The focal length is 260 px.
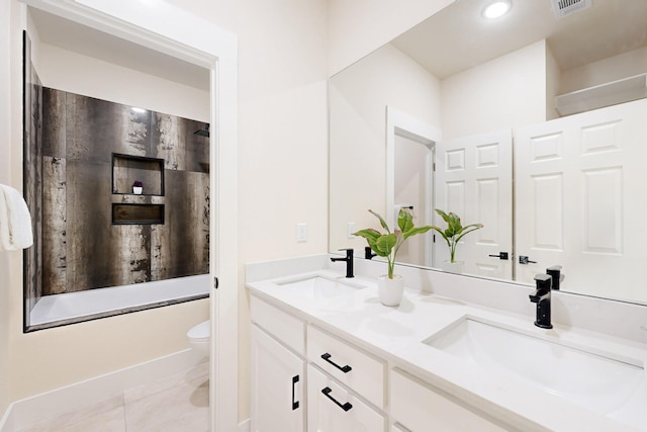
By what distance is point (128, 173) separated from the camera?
2.64 meters

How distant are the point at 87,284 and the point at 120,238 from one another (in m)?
0.47

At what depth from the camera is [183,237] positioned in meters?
2.94

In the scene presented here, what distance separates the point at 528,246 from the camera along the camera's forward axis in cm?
100

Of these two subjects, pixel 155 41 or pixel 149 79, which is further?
pixel 149 79

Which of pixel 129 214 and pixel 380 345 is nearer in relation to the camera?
pixel 380 345

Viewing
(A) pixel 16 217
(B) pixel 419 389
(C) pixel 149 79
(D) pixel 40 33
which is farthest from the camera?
(C) pixel 149 79

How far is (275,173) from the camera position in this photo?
1541 millimetres

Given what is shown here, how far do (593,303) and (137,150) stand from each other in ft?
11.2

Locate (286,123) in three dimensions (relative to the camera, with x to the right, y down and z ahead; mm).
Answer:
(-223, -557, 1589)

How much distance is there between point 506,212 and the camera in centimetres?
106

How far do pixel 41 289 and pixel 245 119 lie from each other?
2.33 m

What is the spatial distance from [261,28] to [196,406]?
2.34m

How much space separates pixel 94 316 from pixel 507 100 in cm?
269

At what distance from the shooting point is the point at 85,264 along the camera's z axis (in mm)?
2369

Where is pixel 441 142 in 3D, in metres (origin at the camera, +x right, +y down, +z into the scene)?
(0.56, -0.35, 1.25)

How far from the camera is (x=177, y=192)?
2.91 metres

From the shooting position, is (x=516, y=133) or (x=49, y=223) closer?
(x=516, y=133)

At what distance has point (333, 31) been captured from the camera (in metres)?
1.79

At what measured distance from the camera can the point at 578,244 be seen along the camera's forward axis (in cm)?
89

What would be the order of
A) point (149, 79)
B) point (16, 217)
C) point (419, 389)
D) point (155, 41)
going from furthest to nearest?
point (149, 79), point (155, 41), point (16, 217), point (419, 389)

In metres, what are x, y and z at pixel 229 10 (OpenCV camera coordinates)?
(-0.49, -1.07, 1.36)

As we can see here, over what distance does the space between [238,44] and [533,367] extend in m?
1.85
